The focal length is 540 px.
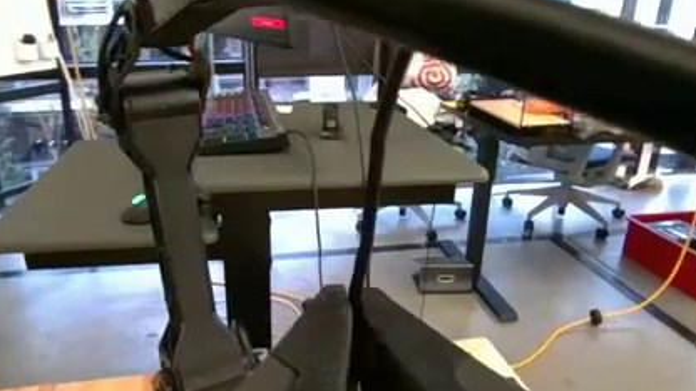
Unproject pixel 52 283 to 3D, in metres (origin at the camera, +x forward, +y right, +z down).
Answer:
(2.355, -1.359, 0.403)

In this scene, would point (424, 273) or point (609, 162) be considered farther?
point (609, 162)

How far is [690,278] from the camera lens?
2.46 metres

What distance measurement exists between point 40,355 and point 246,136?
4.958ft

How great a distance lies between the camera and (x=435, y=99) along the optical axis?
286.7 cm

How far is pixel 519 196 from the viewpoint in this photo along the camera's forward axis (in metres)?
3.46

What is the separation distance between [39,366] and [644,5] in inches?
157.10

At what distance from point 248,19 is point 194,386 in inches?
26.20

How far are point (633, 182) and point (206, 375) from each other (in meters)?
3.65

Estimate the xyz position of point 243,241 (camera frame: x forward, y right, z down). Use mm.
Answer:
(822, -163, 71)

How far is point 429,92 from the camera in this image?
2933 mm

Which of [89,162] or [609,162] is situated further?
[609,162]

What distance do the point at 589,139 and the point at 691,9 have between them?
239.7cm

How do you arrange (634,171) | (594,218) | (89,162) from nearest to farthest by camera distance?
(89,162) < (594,218) < (634,171)

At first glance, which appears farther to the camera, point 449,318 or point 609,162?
point 609,162

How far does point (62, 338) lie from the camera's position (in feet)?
6.47

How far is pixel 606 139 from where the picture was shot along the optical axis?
81.11 inches

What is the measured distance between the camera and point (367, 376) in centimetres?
8.9

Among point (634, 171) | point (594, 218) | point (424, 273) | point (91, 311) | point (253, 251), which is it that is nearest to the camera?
point (253, 251)

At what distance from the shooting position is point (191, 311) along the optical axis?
0.49m

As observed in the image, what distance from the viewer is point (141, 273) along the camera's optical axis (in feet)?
8.13

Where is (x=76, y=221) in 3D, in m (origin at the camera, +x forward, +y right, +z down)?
(0.819, -0.431, 0.041)

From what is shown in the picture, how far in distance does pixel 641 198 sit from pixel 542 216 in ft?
2.17
